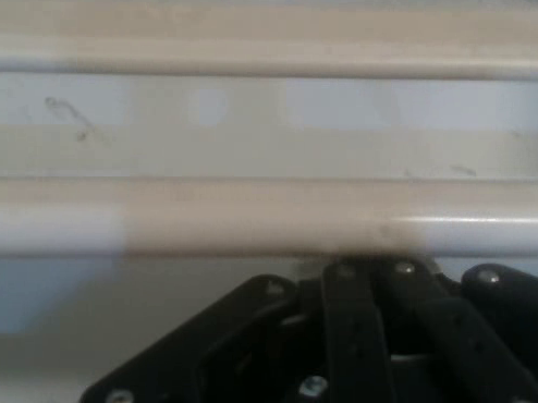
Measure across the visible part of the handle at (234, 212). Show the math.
Real size ≈ 1.8 cm
Endpoints: (234, 181), (234, 254)
Apparent size = 254 - 181 = 73 px
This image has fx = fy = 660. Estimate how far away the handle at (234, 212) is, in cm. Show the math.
Distance from the camera = focal length × real size / apparent size = 660 × 1.8 / 73 = 16.3 cm
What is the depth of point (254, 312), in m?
0.125
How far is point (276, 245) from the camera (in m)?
0.161
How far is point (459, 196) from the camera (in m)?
0.166
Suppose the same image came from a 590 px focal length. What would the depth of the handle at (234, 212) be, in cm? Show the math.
Distance from the camera = focal length × real size / apparent size = 590 × 1.8 / 73 = 14.5 cm
